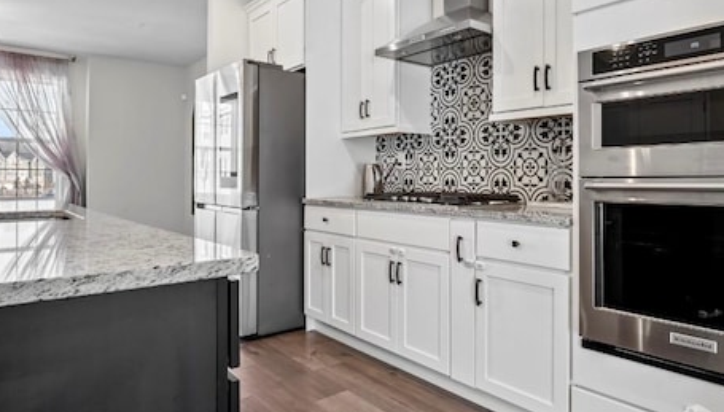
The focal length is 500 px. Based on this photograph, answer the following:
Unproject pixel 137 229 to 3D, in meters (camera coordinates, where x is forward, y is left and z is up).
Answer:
(1.39, 0.60, -0.06)

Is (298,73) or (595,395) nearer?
(595,395)

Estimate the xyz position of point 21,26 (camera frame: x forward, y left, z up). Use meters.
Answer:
(5.49, 3.64, 1.93)

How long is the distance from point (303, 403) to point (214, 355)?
5.22ft

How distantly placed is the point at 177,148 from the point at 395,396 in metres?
5.93

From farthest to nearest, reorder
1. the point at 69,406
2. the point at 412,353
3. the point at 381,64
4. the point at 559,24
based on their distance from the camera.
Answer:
the point at 381,64
the point at 412,353
the point at 559,24
the point at 69,406

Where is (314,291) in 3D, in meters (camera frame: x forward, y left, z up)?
(3.42, 0.31, -0.57)

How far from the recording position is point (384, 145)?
3.78 meters

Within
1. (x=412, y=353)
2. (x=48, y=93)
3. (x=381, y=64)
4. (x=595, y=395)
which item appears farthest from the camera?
(x=48, y=93)

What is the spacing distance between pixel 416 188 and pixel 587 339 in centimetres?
182

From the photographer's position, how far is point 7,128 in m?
6.45

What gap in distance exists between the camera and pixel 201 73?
7.10 meters

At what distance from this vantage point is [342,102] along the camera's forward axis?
359 cm

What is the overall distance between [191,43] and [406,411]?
5322 millimetres

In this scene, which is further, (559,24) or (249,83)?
(249,83)

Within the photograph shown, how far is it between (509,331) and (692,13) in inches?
53.7

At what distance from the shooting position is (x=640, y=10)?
1.66 meters

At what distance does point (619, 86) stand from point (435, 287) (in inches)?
49.2

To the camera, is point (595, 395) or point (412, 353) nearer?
point (595, 395)

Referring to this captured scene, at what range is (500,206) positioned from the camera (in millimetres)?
2590

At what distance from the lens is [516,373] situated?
211cm

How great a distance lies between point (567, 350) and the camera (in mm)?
1917

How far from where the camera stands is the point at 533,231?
2015 millimetres
